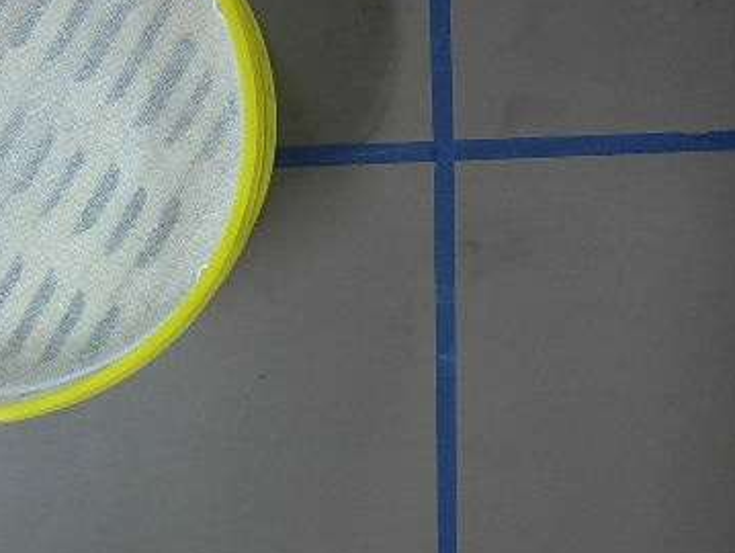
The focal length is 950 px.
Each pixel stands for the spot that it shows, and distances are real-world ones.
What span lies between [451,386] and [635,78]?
175mm

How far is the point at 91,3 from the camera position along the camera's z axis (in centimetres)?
35.0

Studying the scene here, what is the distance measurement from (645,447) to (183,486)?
23.6cm

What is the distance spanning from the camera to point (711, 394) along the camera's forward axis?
0.490 meters

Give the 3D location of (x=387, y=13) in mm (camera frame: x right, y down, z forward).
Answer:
(10, -124, 443)

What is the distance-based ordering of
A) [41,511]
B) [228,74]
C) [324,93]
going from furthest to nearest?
1. [41,511]
2. [324,93]
3. [228,74]

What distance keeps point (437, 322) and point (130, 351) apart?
0.536ft

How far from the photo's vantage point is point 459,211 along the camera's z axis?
463 mm

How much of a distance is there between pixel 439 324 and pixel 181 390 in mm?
132

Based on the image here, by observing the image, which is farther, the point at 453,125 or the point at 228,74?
the point at 453,125

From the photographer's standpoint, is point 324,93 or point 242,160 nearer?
point 242,160

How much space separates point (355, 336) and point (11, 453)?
18.1cm

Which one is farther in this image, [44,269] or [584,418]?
[584,418]

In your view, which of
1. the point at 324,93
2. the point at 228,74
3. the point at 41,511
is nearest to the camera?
the point at 228,74

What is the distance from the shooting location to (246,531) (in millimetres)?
486

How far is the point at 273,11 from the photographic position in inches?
17.30

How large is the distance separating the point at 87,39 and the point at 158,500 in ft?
0.784

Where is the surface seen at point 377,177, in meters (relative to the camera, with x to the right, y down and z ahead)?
(0.005, -0.048, 0.457)

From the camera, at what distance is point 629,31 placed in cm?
45.2

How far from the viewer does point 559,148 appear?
460mm

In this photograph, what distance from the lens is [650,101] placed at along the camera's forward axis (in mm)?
459

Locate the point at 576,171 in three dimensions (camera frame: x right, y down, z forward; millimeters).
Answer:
(101, -52, 463)

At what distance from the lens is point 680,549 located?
50.5 centimetres
